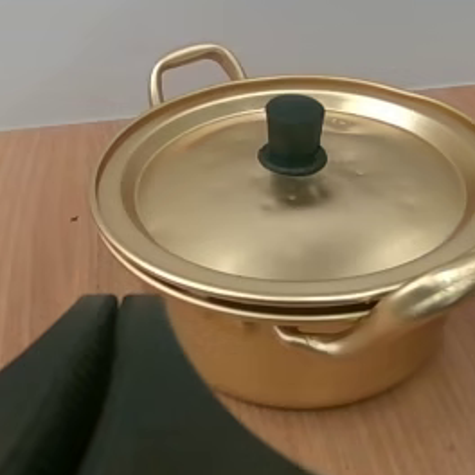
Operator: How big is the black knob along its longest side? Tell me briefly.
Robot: Around 1.3 inches, longest side.
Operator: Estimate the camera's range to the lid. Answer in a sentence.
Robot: The camera is 10.6 inches from the lid.
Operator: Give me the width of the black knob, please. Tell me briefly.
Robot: Around 0.8 inches across.
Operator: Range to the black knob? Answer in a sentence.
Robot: The depth is 10.9 inches.
